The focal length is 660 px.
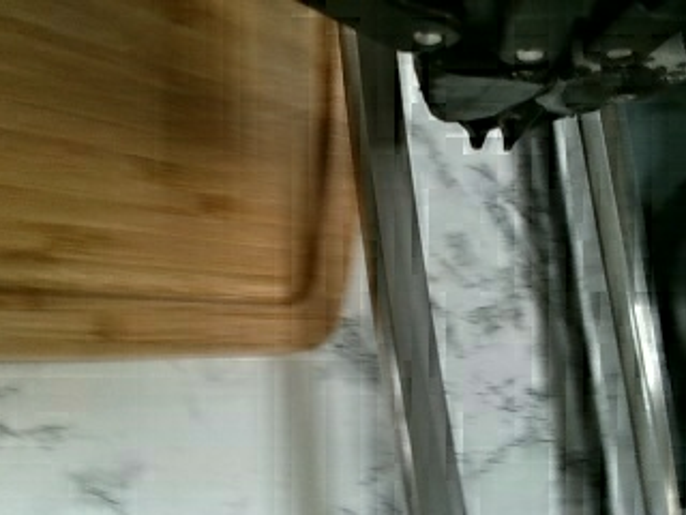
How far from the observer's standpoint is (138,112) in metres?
0.19

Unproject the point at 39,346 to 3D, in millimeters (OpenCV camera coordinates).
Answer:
(-71, 21, 161)

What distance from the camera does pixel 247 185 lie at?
20.6 centimetres

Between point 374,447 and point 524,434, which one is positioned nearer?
point 374,447

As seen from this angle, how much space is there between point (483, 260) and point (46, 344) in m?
0.21

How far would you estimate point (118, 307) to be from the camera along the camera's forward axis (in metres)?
0.17

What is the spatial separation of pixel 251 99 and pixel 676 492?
0.817 feet

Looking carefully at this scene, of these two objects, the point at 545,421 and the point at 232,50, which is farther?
the point at 545,421

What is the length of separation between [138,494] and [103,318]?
0.177ft

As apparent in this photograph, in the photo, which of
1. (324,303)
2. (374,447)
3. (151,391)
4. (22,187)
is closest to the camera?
(22,187)

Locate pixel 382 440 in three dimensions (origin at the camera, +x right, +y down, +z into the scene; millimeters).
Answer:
(15, 70, 253)

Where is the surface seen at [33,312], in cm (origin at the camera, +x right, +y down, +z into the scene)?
(-7.3, 1.3, 16.1)

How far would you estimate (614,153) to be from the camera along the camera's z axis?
316 millimetres

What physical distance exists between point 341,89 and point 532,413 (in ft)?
0.60

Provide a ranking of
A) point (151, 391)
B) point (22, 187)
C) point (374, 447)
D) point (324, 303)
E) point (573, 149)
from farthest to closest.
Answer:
point (573, 149)
point (374, 447)
point (324, 303)
point (151, 391)
point (22, 187)

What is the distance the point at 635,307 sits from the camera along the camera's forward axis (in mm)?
308

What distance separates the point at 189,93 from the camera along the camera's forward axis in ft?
0.65

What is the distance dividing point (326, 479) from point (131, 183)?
4.79 inches

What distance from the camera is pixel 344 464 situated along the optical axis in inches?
9.43

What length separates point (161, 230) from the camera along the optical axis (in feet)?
0.61

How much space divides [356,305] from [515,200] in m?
0.13

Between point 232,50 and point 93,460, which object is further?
point 232,50

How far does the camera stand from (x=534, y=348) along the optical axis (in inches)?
12.98
